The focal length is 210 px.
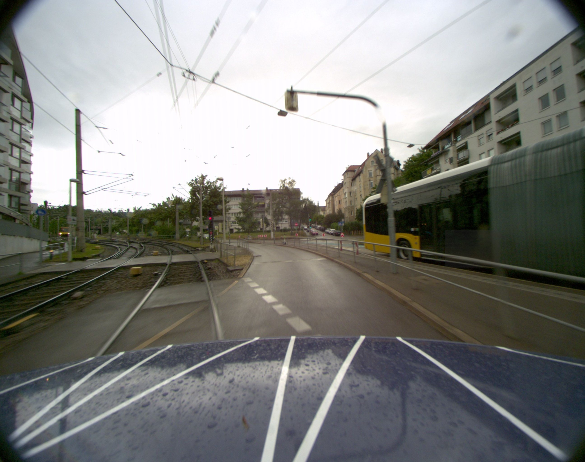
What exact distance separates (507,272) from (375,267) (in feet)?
11.1

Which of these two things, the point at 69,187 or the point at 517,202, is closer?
the point at 517,202

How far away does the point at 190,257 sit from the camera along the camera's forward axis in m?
14.5

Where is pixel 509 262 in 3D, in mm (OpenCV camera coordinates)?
(5348, 717, 5077)

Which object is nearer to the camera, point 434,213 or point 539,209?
point 539,209

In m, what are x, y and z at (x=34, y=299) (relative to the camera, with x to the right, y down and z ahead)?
(-8.10, 2.05, 6.43)

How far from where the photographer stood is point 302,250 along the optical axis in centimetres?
1685

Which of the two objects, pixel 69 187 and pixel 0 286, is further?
pixel 69 187

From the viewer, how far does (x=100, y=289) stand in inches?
286

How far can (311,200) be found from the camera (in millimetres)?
54185

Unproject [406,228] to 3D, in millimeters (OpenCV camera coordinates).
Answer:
(4604, -198, 8376)

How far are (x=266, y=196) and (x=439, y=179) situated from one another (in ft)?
222

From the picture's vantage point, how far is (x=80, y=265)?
1167cm

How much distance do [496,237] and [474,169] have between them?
1990 millimetres

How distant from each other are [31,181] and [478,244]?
46.7 meters

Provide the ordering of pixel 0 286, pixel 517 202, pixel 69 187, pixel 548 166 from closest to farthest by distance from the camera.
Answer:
1. pixel 548 166
2. pixel 517 202
3. pixel 0 286
4. pixel 69 187

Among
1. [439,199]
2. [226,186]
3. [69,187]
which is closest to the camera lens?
[439,199]

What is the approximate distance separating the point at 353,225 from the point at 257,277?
45.9 m

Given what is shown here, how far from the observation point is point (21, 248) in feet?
49.9

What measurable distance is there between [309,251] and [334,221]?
6126cm

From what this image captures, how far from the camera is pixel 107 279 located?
8.88 meters

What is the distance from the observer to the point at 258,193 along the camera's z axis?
71.1 meters

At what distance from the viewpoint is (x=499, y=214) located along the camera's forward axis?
524 centimetres
